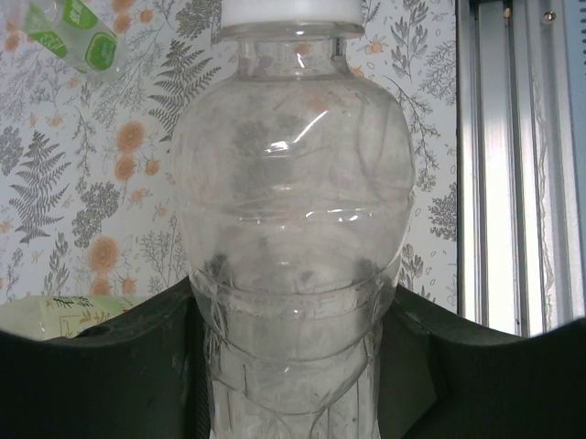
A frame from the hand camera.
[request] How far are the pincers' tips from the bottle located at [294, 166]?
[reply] 8.0 cm
